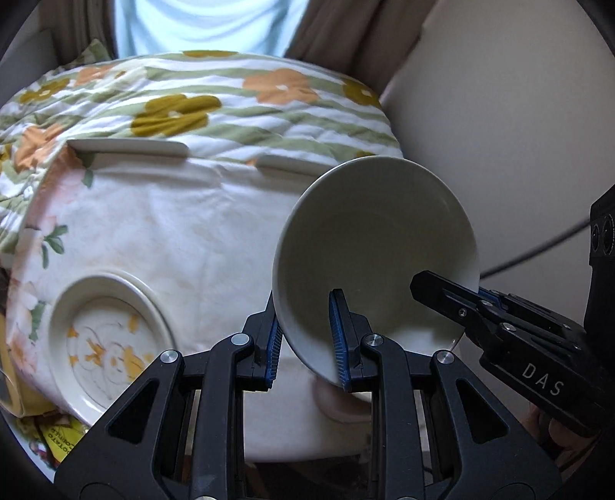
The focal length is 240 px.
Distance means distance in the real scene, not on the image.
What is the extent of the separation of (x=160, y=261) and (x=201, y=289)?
0.202 ft

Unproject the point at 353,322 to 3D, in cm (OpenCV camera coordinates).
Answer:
(1.7, 3.3, 8.5)

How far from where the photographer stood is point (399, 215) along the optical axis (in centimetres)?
13.0

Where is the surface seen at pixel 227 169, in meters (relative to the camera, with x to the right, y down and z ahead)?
(-0.114, -0.095, 0.313)

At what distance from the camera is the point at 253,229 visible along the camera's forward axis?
0.967 feet

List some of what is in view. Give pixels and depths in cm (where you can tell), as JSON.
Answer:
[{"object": "yellow packet", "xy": [58, 439]}, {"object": "wall", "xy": [500, 115]}, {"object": "cloth-covered table", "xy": [192, 215], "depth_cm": 27.6}, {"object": "dark cable", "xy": [538, 250]}, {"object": "patterned plate", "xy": [104, 342]}]

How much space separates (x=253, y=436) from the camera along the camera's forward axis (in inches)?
7.09

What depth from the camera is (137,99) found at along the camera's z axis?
547 millimetres

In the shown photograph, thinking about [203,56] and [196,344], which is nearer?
[196,344]

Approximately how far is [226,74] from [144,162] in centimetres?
67.4

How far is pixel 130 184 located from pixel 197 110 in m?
0.469

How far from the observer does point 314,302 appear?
0.405ft

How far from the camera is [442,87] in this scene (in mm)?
684

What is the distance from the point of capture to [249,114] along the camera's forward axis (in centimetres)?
64.5

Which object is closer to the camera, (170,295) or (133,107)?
(170,295)

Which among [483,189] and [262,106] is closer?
[483,189]

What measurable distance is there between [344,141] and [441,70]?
0.562m

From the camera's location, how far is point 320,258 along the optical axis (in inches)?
5.26
